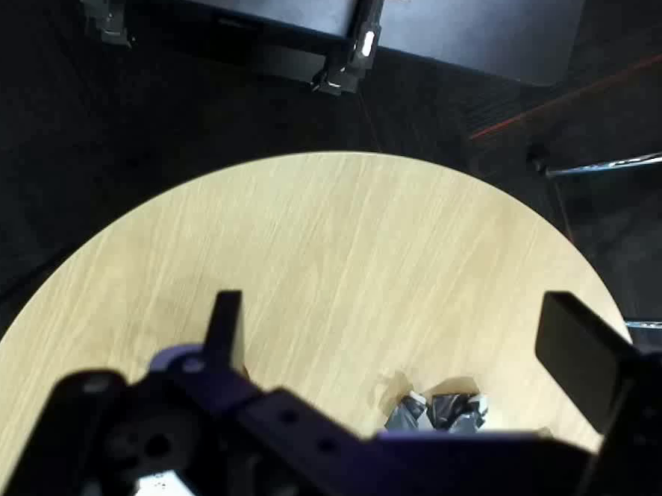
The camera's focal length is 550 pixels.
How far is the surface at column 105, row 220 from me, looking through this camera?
I'd estimate 1276 millimeters.
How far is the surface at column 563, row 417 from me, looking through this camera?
I'd estimate 787 millimeters.
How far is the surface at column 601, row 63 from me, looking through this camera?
I'd estimate 1525 millimeters.
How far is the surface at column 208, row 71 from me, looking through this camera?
I'd estimate 1274 millimeters.
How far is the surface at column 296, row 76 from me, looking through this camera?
I'd estimate 1259 millimeters.
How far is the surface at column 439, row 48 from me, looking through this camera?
I'd estimate 829 millimeters.
